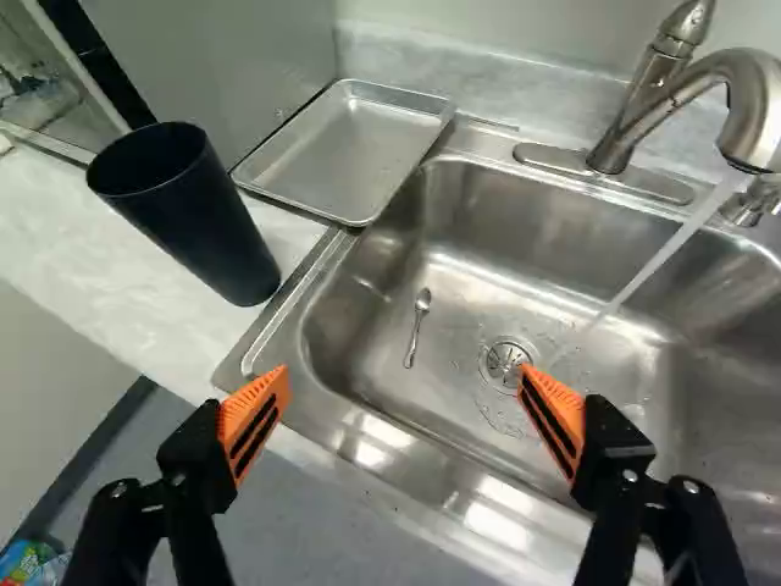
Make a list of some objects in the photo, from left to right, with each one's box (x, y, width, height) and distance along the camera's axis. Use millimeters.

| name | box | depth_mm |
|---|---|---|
| black plastic cup | [87, 122, 194, 184] | 258 |
| stainless steel sink | [215, 121, 566, 459] | 542 |
| metal baking tray | [232, 79, 223, 147] | 468 |
| metal spoon | [404, 288, 28, 81] | 564 |

